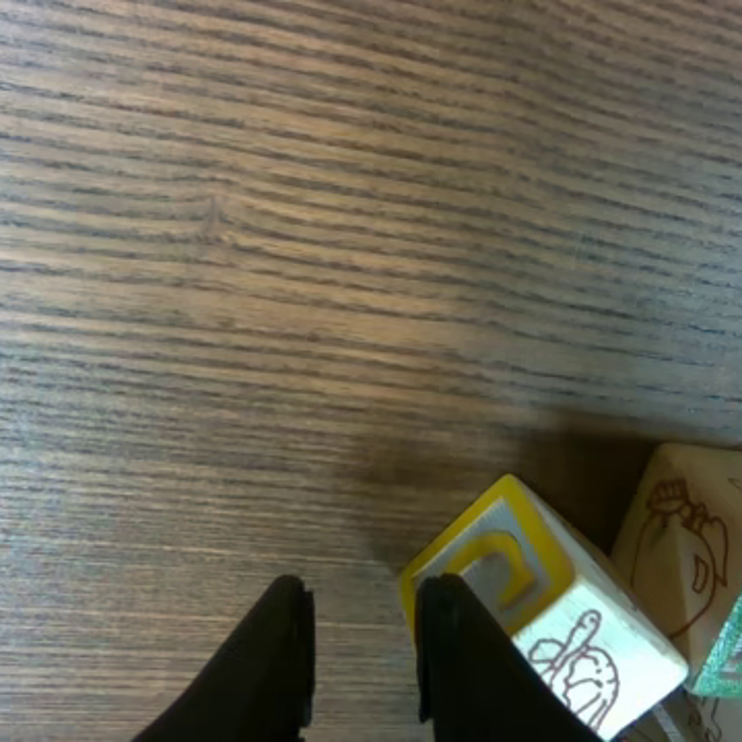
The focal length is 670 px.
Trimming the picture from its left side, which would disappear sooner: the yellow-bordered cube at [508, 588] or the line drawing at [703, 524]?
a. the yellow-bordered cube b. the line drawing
a
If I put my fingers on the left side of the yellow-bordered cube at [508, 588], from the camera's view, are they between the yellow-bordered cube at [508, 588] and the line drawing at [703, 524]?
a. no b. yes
a
